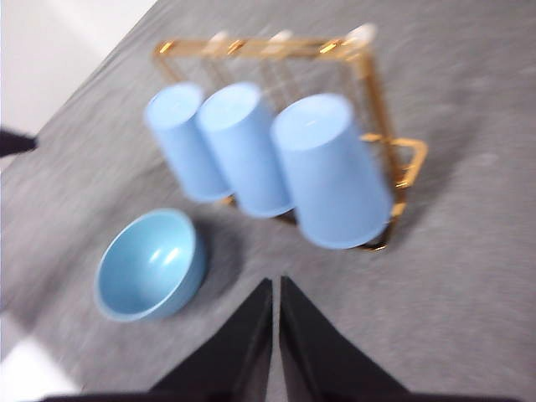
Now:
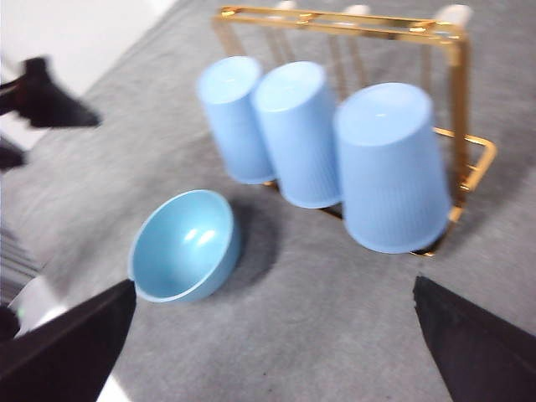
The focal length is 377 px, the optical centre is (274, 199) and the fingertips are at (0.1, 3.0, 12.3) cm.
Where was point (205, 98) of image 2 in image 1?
[154, 124]
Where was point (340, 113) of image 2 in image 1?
[276, 125]
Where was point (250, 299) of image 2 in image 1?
[219, 311]
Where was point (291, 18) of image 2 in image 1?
[222, 48]
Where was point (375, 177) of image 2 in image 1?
[316, 177]
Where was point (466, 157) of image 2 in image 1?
[396, 156]
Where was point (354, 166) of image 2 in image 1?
[296, 169]
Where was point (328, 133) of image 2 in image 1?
[270, 145]
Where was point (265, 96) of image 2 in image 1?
[208, 116]
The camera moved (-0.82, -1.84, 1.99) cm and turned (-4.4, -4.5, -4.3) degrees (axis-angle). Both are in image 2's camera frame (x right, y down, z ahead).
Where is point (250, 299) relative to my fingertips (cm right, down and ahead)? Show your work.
Match in image 1: (219, 311)
Lens distortion: small
Corrected for the turn = (219, 311) rotated by (4.4, 4.5, 4.3) degrees = (243, 276)
Disparity in y = 276 − 299 = -23 px
Pixels from centre = 276 − 199 = 77 px
Depth = (focal length × move down − pixels from centre × move ahead) / disparity = (377 × (-1.84) − 77 × 1.99) / (-23) = (-693.68 − 153.23) / (-23) = -846.91 / (-23) = 36.8 cm
Right of the camera = (x − centre x) × depth / focal length = (250 − 274) × 36.8 / 377 = -2.3 cm
Down from the camera = (y − centre y) × depth / focal length = (299 − 199) × 36.8 / 377 = 9.8 cm
From the fingertips = (right, down, depth) − fingertips = (-2.3, 9.8, 36.8) − (0.1, 3.0, 12.3) = (-2.4, 6.8, 24.5) cm
If I closed now, would that point be between the fingertips? no
